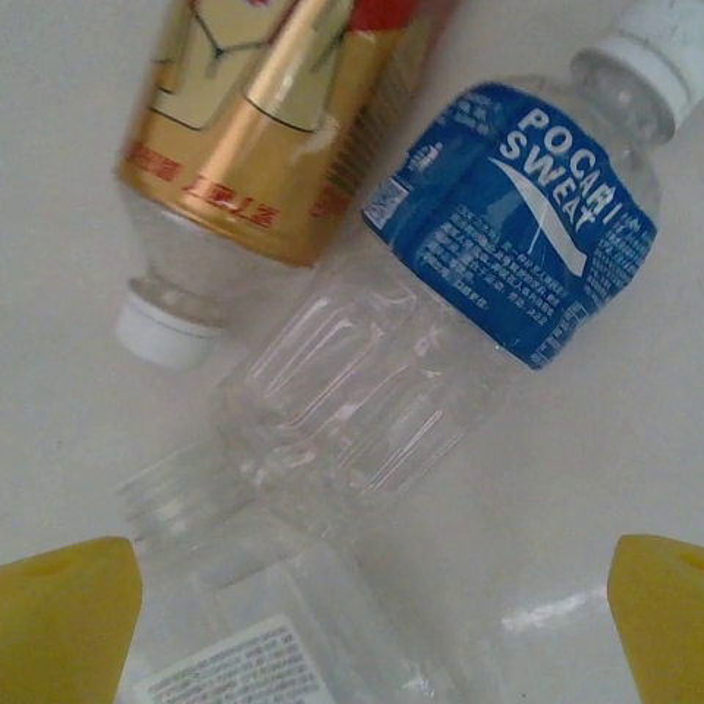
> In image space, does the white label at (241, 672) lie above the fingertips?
No.
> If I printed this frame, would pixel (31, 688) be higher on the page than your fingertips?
No.
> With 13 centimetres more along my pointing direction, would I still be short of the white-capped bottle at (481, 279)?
No.
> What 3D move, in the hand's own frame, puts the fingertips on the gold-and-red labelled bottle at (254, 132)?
Left 2.9 centimetres, up 5.9 centimetres, forward 7.9 centimetres.
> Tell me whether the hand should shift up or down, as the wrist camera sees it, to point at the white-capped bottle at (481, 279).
Up.
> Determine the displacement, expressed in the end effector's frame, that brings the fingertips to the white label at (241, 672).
Left 3.9 centimetres, down 8.9 centimetres, forward 4.3 centimetres.
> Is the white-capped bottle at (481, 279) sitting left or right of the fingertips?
Right.
